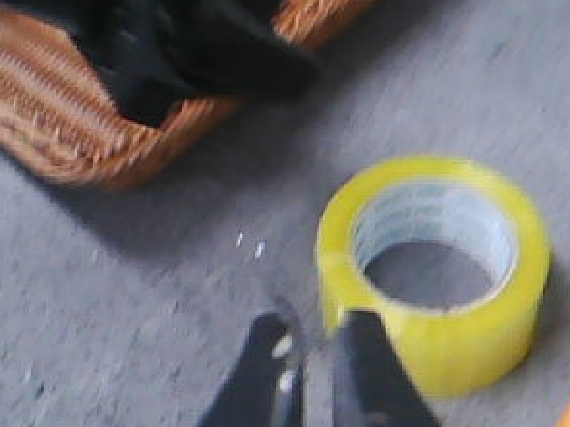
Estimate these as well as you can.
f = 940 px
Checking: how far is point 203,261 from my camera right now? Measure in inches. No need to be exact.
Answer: 20 inches
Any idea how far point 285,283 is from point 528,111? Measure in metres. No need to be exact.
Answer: 0.19 metres
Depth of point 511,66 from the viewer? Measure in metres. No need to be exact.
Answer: 0.59 metres
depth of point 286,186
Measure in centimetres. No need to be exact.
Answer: 55 centimetres
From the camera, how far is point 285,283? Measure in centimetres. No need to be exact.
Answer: 51 centimetres
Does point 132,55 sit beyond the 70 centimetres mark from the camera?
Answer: No
